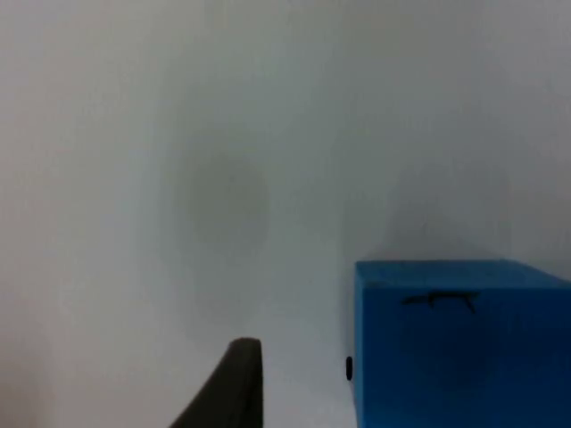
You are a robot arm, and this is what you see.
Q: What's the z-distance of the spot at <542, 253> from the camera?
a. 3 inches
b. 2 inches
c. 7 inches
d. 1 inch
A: c.
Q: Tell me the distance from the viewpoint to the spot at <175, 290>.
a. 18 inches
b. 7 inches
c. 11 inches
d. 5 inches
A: b.
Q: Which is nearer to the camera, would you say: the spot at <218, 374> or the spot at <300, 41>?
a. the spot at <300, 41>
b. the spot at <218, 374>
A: b.
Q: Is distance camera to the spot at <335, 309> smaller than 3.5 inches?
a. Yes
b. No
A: b.
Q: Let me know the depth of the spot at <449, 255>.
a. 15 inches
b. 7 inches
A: b.
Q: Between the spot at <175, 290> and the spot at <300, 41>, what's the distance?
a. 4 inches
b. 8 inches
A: a.
